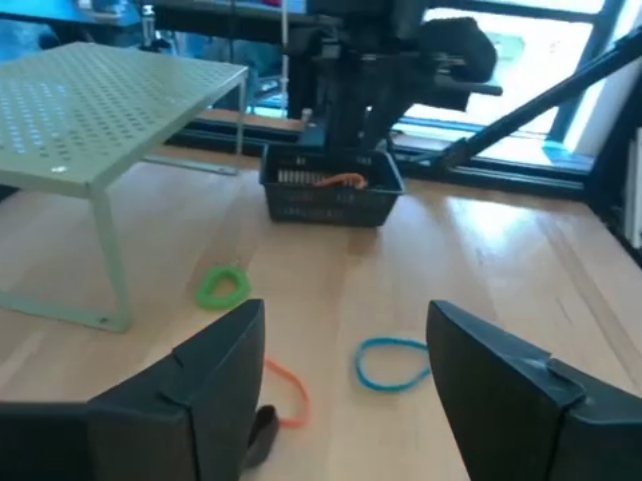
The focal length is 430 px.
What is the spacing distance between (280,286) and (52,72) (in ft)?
0.990

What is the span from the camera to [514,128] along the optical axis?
564 millimetres

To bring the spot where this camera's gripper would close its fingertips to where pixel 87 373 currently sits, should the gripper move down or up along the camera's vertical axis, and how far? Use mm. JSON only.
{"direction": "down", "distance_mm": 74}

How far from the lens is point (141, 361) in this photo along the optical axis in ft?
1.018

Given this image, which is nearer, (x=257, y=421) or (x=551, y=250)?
(x=257, y=421)

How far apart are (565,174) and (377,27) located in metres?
0.413

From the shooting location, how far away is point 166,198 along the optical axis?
1.651 feet

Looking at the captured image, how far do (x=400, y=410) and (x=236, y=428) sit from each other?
250 millimetres

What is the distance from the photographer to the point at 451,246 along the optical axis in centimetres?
48.5

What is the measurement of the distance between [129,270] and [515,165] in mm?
538

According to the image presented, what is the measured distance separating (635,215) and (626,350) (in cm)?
23.4

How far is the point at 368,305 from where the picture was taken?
15.37 inches

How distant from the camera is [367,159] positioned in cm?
54.9

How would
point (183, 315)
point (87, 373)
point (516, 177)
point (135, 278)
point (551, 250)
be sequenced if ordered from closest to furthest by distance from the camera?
point (87, 373), point (183, 315), point (135, 278), point (551, 250), point (516, 177)

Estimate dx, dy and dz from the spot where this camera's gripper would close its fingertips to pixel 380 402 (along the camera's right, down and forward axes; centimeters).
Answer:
(3.6, 9.5, 19.6)

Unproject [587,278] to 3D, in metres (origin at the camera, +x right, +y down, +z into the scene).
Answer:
(0.282, 0.041, 0.466)

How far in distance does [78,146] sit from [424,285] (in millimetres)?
316

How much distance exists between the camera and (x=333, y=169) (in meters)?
0.556

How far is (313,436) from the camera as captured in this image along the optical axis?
0.279 metres

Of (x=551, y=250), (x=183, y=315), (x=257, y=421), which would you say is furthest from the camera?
(x=551, y=250)

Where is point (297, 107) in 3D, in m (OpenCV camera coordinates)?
(-0.046, -0.256, 0.834)

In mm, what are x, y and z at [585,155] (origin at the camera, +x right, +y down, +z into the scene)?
(388, -125, 648)

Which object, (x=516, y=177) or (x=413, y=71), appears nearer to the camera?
(x=413, y=71)

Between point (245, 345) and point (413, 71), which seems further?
point (413, 71)

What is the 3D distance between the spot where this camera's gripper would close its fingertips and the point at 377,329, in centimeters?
26.5

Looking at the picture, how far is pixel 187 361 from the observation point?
70mm

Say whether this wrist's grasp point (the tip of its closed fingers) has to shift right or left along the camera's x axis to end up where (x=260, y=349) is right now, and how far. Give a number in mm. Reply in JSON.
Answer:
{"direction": "left", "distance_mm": 19}
